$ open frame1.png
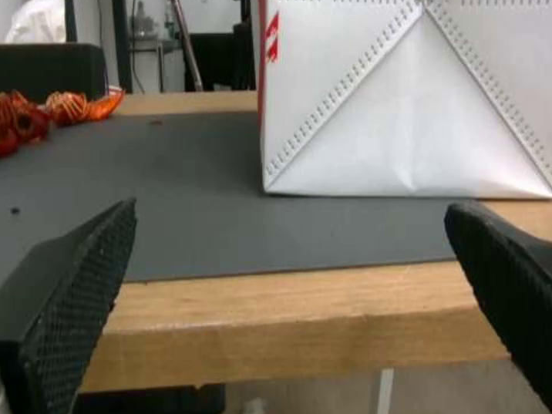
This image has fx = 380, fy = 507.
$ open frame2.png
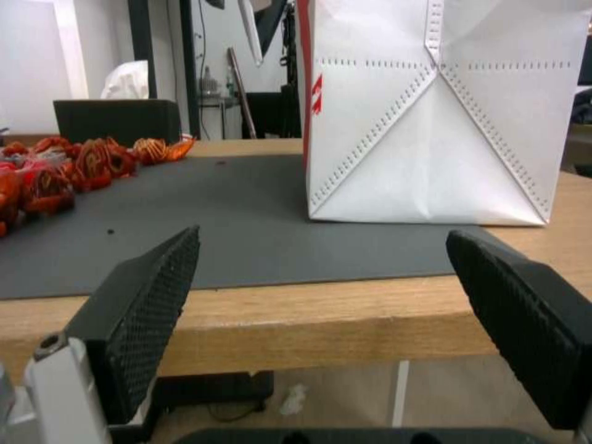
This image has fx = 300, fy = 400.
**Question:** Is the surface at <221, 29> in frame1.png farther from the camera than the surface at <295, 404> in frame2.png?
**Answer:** yes

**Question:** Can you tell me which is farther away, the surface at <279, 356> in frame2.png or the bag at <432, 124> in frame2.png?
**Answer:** the bag at <432, 124> in frame2.png

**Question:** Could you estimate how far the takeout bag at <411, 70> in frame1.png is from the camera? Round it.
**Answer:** about 24 cm

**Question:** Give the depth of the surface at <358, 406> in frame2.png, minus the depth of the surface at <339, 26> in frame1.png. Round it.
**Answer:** 92 cm

